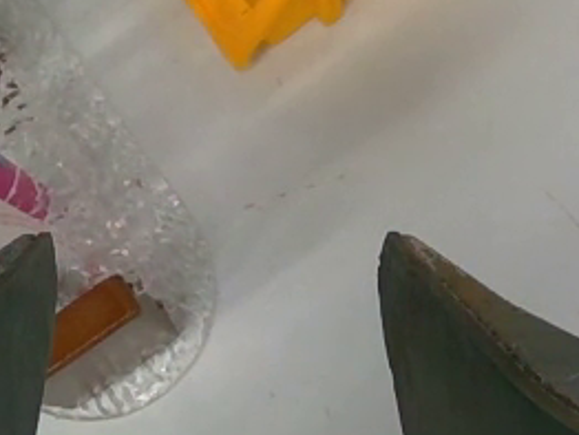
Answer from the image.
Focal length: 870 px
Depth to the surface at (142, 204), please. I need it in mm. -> Roughly 418mm.
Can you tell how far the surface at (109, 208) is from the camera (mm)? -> Around 418mm.
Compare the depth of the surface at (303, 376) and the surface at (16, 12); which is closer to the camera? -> The surface at (303, 376) is nearer.
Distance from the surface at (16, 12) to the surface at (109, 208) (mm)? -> About 127mm apart.
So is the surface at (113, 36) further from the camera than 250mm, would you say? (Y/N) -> Y
